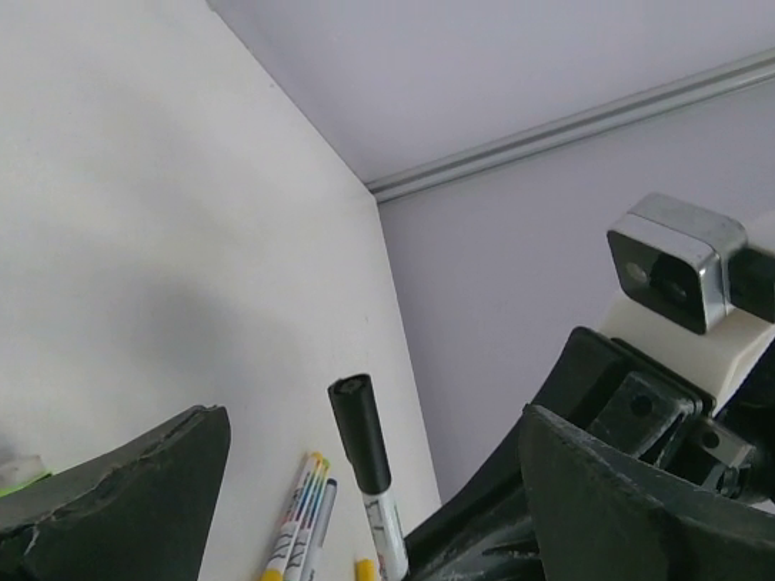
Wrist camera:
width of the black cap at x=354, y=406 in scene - 1 centimetre
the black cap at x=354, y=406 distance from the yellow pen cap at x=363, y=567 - 30 centimetres
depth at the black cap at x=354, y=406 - 15 centimetres
